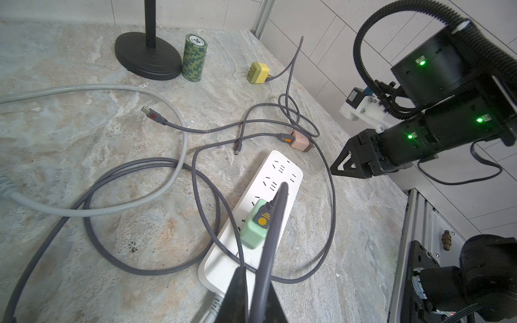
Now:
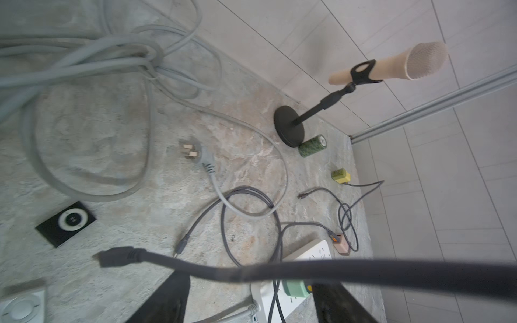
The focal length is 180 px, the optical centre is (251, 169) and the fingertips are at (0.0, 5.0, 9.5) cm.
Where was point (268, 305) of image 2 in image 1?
[229, 279]
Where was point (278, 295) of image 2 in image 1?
[244, 258]
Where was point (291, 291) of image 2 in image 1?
[251, 243]
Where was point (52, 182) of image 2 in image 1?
out of view
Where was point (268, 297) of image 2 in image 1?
[225, 273]
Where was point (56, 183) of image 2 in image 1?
out of view
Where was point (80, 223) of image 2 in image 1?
out of view
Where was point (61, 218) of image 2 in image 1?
out of view
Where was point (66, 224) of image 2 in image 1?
out of view
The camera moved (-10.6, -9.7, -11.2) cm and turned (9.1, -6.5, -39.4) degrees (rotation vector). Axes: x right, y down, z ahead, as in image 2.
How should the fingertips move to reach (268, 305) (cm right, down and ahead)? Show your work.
In image 1: (229, 279)
Lens distortion: small
With the camera's turn undone = (229, 279) rotated by (-9.1, 6.5, 39.4) degrees = (168, 279)
Disparity in x = 168 - 268 = -100 px
Pixels from centre = 168 - 251 = -83 px
Depth = (focal length * move right - pixels from centre * move ahead) / disparity = (180 * (-10.6) - (-83) * (-11.2)) / (-100) = (-1908 - 929.6) / (-100) = -2837.6 / (-100) = 28.4 cm
Right of the camera: about 2.8 cm
Down from the camera: about 20.0 cm
Offset = (right, down, depth) - fingertips = (2.8, 20.0, 28.4) - (0.0, 5.0, 9.5) = (2.8, 15.0, 18.9) cm
If I closed now, would that point be between the fingertips? no
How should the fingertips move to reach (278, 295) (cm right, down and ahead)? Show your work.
In image 1: (244, 258)
Lens distortion: small
With the camera's turn undone = (244, 258) rotated by (-9.1, 6.5, 39.4) degrees = (194, 272)
Disparity in x = 194 - 278 = -84 px
Pixels from centre = 194 - 251 = -57 px
Depth = (focal length * move right - pixels from centre * move ahead) / disparity = (180 * (-10.6) - (-57) * (-11.2)) / (-84) = (-1908 - 638.4) / (-84) = -2546.4 / (-84) = 30.3 cm
Right of the camera: about 4.6 cm
Down from the camera: about 19.7 cm
Offset = (right, down, depth) - fingertips = (4.6, 19.7, 30.3) - (0.0, 5.0, 9.5) = (4.6, 14.7, 20.8) cm
If I closed now, would that point be between the fingertips? no
